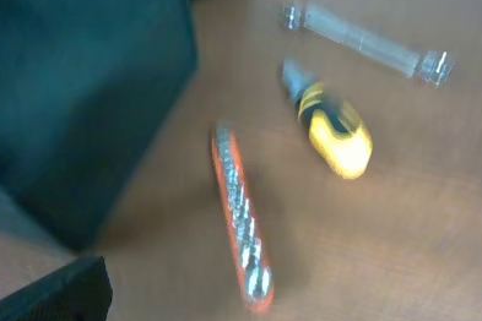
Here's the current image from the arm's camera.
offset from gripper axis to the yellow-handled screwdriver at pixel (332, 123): right: 2.2 cm, then down: 4.3 cm
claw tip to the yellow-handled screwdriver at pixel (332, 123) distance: 20.1 cm
